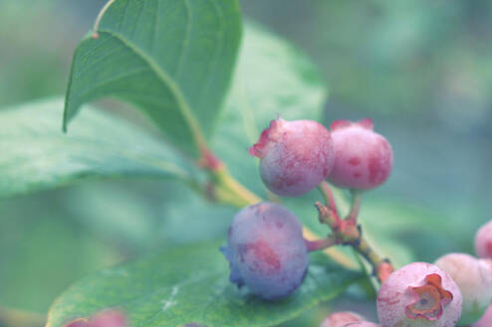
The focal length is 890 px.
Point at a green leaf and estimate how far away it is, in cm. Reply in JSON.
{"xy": [190, 295], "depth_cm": 13.2}
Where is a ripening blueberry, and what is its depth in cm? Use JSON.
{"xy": [267, 250], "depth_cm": 12.2}
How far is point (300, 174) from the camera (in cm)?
12.2
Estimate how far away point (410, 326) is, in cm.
11.6
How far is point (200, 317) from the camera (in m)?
0.126
